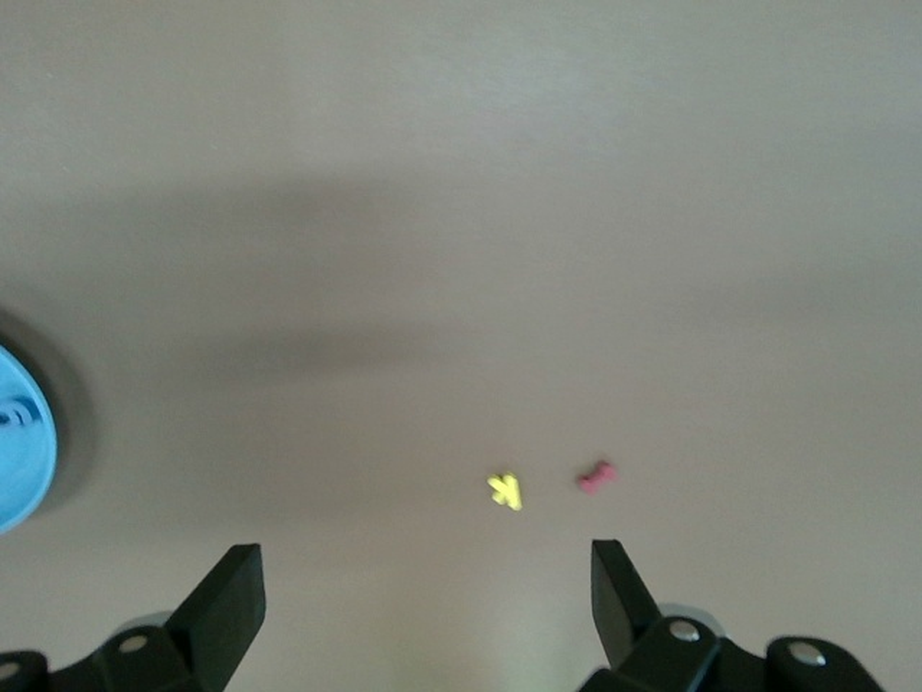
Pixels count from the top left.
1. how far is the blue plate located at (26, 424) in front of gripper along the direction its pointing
26.2 cm
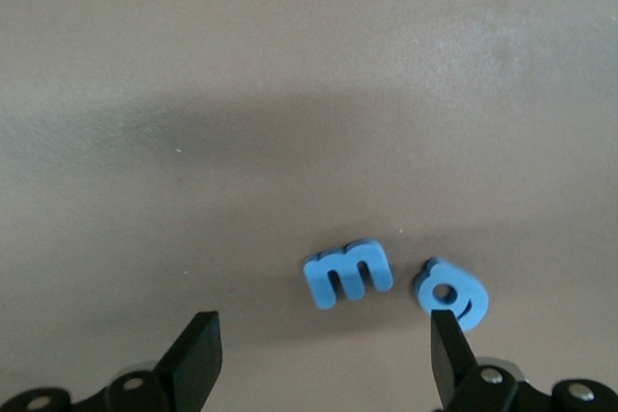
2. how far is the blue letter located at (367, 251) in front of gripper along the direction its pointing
3.7 cm
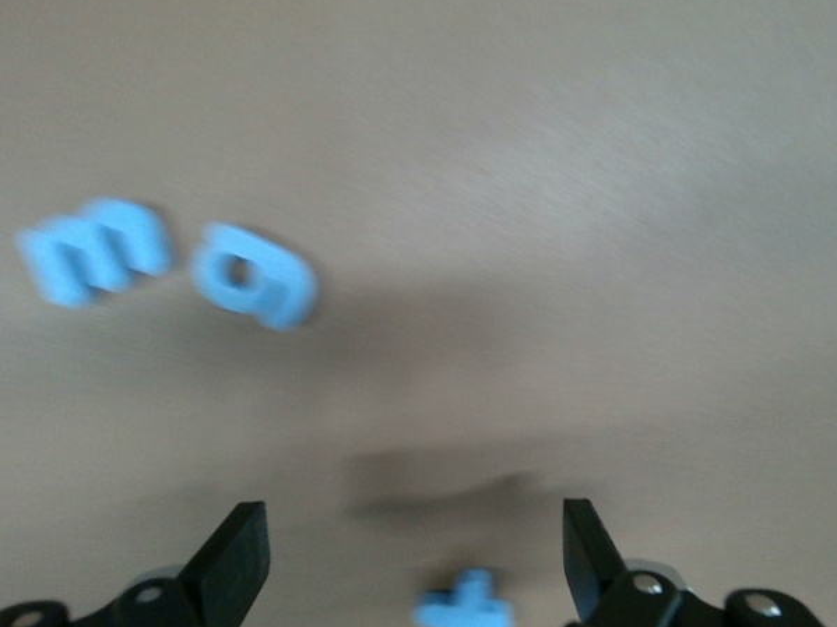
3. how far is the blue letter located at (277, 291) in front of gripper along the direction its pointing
0.8 cm
